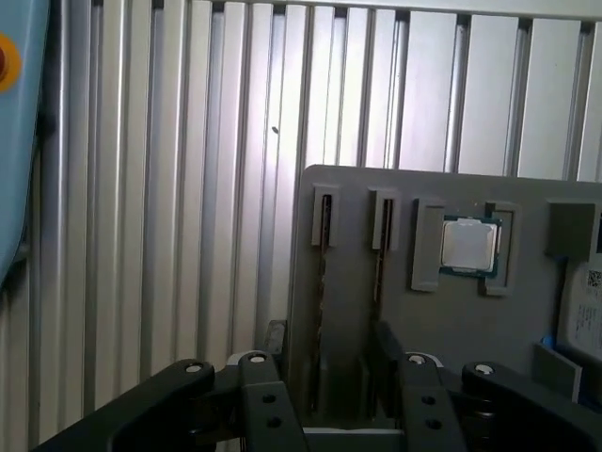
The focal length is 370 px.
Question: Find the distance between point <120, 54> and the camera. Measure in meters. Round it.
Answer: 0.24

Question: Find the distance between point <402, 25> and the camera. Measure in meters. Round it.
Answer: 0.24

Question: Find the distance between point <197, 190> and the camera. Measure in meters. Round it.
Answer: 0.25

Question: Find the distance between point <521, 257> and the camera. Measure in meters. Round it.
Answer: 0.24

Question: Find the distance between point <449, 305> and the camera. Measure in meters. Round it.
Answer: 0.24

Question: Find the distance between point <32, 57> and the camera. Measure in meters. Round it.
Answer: 0.21

